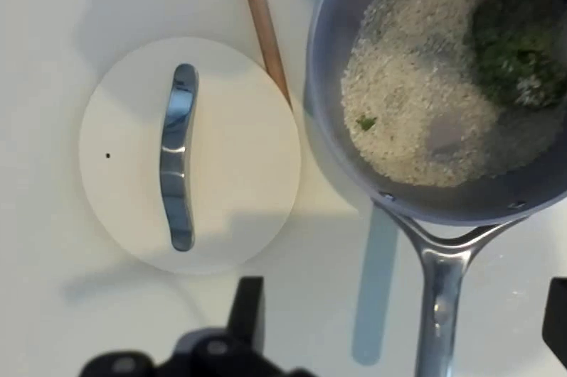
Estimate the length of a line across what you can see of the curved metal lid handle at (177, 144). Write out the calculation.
Actual span ~ 15.8 cm
Edges: (175, 248), (180, 64)
Apparent span = sqrt((180 - 175)**2 + (248 - 64)**2) = 184 px
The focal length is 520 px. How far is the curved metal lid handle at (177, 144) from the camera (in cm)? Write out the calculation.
Distance = focal length * actual span / apparent span = 520 * 15.8 / 184 = 44.7 cm
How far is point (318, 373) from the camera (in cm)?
48.5
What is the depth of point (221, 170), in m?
0.452
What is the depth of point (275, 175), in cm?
44.6
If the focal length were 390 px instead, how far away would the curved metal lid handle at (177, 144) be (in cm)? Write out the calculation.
Distance = focal length * actual span / apparent span = 390 * 15.8 / 184 = 33.5 cm
